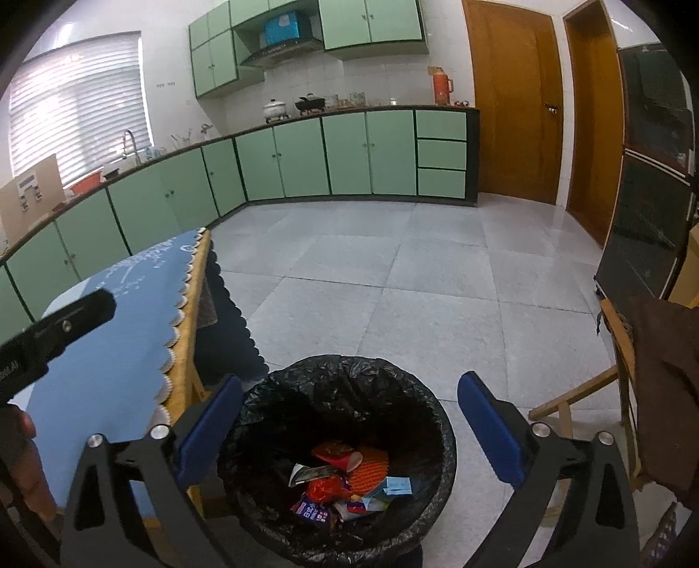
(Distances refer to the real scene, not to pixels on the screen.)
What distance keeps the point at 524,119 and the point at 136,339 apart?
9.457ft

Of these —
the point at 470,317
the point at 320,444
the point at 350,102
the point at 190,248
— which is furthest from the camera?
the point at 350,102

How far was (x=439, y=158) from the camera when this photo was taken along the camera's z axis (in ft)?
5.760

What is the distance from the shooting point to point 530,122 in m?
1.655

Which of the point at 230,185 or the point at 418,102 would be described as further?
the point at 230,185

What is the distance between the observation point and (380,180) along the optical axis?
2026 millimetres

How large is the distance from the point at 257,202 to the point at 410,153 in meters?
1.586

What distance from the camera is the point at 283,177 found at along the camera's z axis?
226.4 centimetres

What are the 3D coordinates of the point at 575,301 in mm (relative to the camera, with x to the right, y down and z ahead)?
(1050, 19, 929)

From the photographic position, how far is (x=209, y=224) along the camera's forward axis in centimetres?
209.1

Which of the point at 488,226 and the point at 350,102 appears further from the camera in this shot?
the point at 350,102

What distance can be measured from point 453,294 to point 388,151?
137.3 centimetres

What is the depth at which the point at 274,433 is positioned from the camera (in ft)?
1.391

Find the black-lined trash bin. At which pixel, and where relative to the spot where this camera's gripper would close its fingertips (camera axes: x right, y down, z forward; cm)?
(262, 419), offset (-15.0, 17.0, 27.6)

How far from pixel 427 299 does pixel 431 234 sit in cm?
62.9

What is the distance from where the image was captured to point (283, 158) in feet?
7.026

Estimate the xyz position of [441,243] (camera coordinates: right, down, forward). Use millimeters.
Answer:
(515, -304, 1432)

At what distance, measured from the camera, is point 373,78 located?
1891 mm
